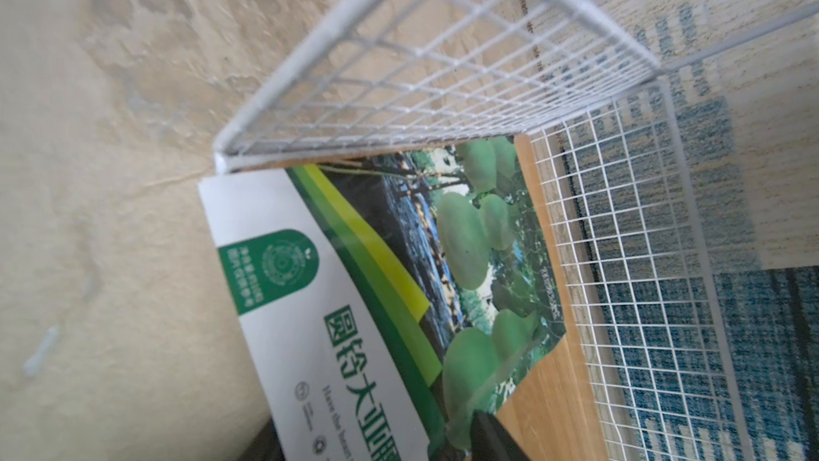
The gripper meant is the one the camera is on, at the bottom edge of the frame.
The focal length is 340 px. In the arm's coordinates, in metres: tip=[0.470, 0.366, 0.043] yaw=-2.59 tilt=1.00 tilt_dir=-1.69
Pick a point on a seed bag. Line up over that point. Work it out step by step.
Seed bag: at (374, 310)
Where the gripper would land: (368, 432)
Offset right in the picture ≈ 0.002 m
Offset up in the picture ≈ 0.033 m
Picture right, in the arm's axes = (cos(yaw), sin(yaw)) = (cos(-2.59), sin(-2.59)) = (-0.852, -0.524)
Picture up, in the arm's axes = (-sin(yaw), cos(yaw)) = (0.524, -0.852)
Move = offset right · picture right + offset up · picture up = 0.002 · (-0.852, -0.524) + 0.033 · (0.524, -0.852) = (0.016, -0.029) m
Goal = tip + move = (0.470, 0.366) + (0.016, -0.029) = (0.486, 0.337) m
Distance to move = √(0.016² + (-0.029)²) = 0.033 m
Already lined up (within 0.02 m)? 0.033 ≥ 0.02, so no
